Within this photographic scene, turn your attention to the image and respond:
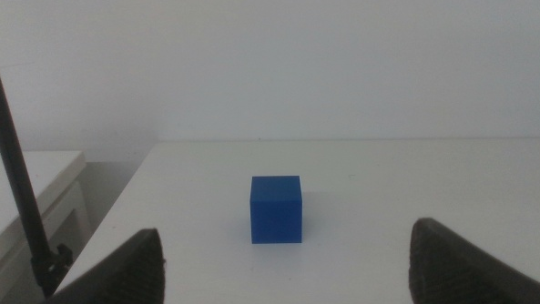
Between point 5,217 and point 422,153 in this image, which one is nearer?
point 5,217

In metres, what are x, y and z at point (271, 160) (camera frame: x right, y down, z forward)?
(0.003, 0.013, 0.598)

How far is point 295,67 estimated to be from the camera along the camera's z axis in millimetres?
604

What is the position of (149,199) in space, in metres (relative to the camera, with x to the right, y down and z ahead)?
(-0.148, 0.059, 0.511)

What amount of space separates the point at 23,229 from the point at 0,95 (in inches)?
6.56

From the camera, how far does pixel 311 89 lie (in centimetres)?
61.8

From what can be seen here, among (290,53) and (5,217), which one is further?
(290,53)

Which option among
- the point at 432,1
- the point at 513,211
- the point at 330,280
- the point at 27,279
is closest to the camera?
the point at 330,280

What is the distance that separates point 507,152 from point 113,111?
590mm

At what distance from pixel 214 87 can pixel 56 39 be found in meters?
0.23

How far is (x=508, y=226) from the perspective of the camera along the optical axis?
43.3cm

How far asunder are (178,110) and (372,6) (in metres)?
0.32

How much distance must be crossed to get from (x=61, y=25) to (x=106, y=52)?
6.8 cm

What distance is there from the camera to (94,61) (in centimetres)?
60.8

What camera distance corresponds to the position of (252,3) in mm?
565

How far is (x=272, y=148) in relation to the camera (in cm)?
63.7

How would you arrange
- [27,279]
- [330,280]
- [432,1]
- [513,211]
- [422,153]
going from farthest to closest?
[422,153]
[432,1]
[27,279]
[513,211]
[330,280]

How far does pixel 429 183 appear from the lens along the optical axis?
20.55 inches

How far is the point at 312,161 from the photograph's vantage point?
1.938ft

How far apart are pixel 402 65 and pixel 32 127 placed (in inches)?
22.71

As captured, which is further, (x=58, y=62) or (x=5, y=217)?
(x=58, y=62)

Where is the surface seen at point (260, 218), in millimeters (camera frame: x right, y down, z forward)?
(-9, 66, 408)

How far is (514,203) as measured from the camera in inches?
18.61
